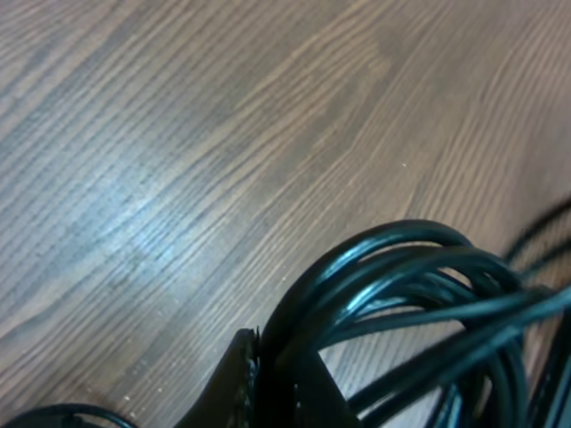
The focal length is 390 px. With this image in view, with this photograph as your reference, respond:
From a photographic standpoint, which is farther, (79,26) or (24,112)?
(79,26)

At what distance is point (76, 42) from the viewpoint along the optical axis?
0.271 metres

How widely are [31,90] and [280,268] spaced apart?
0.687ft

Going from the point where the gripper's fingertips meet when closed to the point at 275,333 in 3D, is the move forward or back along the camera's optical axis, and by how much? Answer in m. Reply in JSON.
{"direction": "back", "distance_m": 0.017}

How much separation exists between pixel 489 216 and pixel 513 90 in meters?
0.161

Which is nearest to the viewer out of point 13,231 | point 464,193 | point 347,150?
point 13,231

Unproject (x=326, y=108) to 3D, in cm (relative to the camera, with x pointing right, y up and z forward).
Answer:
(3.6, 9.1, 33.7)

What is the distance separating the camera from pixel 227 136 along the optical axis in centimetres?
29.8

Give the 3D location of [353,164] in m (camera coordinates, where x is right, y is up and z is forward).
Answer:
(0.059, 0.043, 0.335)

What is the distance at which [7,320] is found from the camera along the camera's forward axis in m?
0.222

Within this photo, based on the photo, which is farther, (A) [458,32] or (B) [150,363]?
(A) [458,32]

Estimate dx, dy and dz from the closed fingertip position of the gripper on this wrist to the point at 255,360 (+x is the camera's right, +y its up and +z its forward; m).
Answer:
(-0.004, 0.003, -0.014)

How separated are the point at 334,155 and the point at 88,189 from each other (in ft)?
0.629

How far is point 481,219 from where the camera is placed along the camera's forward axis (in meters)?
0.376

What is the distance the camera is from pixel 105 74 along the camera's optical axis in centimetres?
27.4

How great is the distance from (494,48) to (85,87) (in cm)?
42.5

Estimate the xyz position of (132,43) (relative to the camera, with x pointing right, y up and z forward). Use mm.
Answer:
(-114, 128, 286)

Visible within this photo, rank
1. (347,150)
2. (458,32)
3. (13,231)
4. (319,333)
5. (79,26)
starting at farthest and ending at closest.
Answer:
(458,32) > (347,150) > (79,26) > (13,231) > (319,333)

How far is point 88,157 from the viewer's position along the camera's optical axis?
0.258 metres

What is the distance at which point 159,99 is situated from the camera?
0.285 m

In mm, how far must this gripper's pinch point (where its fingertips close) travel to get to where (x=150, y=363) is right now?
183

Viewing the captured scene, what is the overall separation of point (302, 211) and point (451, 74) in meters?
0.235

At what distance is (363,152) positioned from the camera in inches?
13.43

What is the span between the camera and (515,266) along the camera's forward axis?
380mm

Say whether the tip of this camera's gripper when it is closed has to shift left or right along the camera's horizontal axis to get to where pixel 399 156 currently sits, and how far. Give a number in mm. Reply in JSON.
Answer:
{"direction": "right", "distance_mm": 106}

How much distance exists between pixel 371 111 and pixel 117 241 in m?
0.243

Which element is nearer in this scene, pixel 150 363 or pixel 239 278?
pixel 150 363
